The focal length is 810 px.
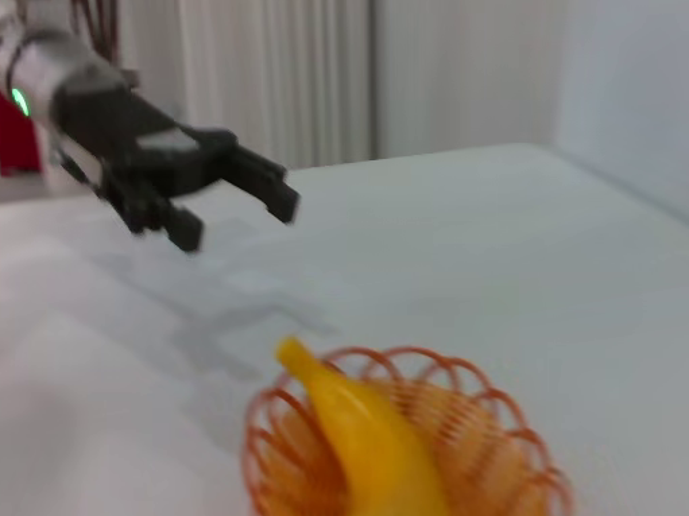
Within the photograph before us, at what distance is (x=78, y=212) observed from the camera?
2.478 feet

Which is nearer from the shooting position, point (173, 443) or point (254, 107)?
point (173, 443)

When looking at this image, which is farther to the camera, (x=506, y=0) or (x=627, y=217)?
(x=506, y=0)

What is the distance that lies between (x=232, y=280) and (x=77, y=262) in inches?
5.28

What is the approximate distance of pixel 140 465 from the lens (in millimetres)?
405

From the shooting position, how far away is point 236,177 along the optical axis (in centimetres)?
47.2

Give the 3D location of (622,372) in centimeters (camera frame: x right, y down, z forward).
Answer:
(16.0, 6.6, 47.2)

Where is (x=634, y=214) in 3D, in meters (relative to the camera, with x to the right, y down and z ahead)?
(0.250, -0.037, 0.705)

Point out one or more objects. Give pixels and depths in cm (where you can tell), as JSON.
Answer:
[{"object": "basket", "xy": [507, 480], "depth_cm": 35.0}, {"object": "banana", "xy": [367, 465]}]

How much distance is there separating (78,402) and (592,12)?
60.1 cm

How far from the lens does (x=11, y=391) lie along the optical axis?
0.47 m

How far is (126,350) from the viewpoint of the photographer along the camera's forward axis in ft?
1.68

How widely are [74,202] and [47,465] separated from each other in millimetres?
418

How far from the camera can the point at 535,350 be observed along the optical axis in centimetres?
49.6

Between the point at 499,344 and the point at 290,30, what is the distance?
1308mm

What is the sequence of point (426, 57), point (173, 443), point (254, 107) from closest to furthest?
point (173, 443)
point (426, 57)
point (254, 107)

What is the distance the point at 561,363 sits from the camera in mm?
481

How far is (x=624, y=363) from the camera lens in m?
0.48
